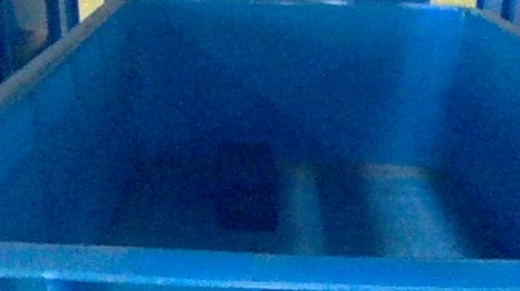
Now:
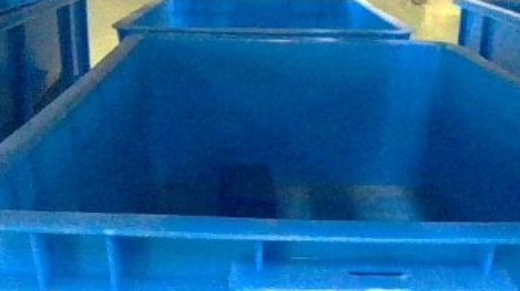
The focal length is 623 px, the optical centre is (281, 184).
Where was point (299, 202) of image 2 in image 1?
[304, 186]
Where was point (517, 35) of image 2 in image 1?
out of view
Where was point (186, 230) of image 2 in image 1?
[156, 273]
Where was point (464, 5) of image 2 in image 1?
out of view
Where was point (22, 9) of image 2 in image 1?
out of view
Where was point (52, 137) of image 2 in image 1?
[5, 123]
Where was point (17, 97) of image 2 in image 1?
out of view
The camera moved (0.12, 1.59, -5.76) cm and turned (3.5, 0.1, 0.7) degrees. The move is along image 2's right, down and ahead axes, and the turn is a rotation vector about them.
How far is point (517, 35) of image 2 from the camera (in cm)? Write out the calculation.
In image 1: out of view, so can't triangulate
Depth by eye: about 79.5 cm
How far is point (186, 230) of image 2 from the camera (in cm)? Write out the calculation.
In image 1: (156, 273)
Lens distortion: small
With the camera's turn undone = (156, 273) rotated by (-3.5, -0.1, -0.7) degrees = (155, 314)
Parallax in y = 314 - 230 = 84 px
Pixels from centre = 314 - 184 = 130 px
Depth = (focal length * move down - pixels from centre * move ahead) / parallax = (623 * 1.59 - 130 * (-5.76)) / 84 = (990.57 - (-748.8)) / 84 = 1739.37 / 84 = 20.7 cm
